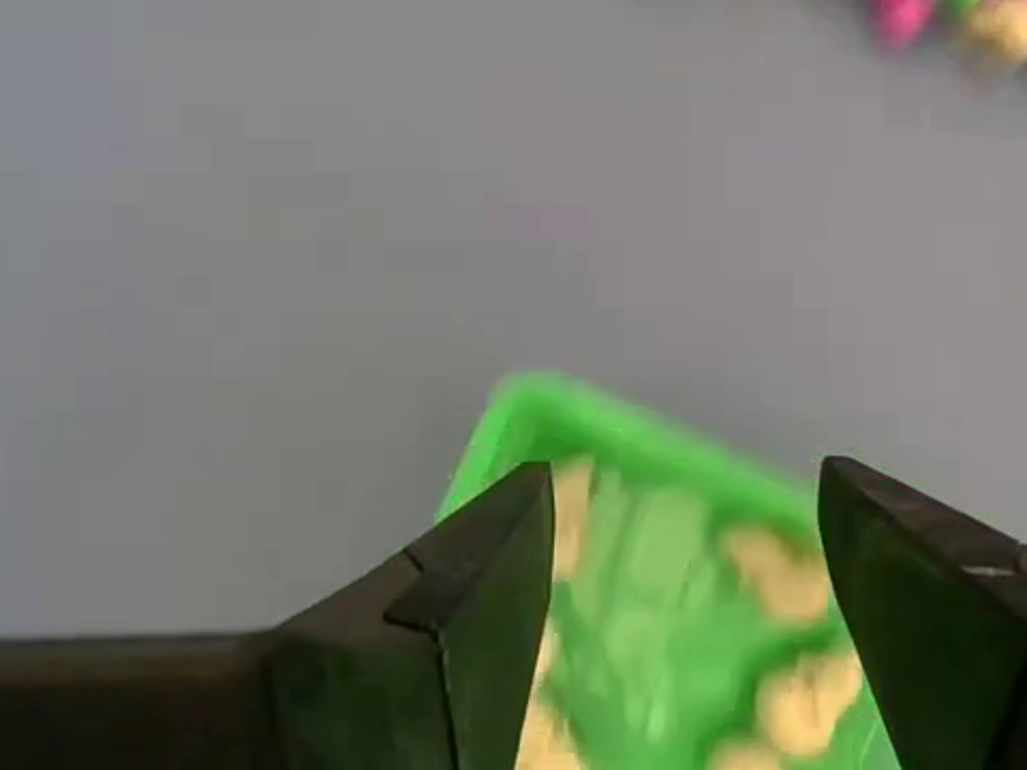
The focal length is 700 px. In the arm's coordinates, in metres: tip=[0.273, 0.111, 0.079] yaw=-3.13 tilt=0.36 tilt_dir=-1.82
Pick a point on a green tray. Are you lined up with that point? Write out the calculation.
Green tray: pixel (645, 533)
Spot straight below the gripper: (659, 476)
Gap right in the picture ≈ 0.005 m (measured in the arm's xy plane; from this camera angle, the point appears left of the landing spot)
Gap up in the picture ≈ -0.024 m
Picture right, in the arm's axes = (cos(yaw), sin(yaw)) = (cos(-3.13), sin(-3.13)) = (-1.000, -0.012)
Picture up, in the arm's axes = (-sin(yaw), cos(yaw)) = (0.012, -1.000)
Move = gap right × picture right + gap up × picture up = 0.005 × (-1.000, -0.012) + (-0.024) × (0.012, -1.000) = (-0.005, 0.024) m
Goal = tip + move = (0.273, 0.111) + (-0.005, 0.024) = (0.268, 0.135) m
Distance to move = √((-0.005)² + 0.024²) = 0.025 m
Lined up (within 0.02 m)? 0.025 ≥ 0.02, so no
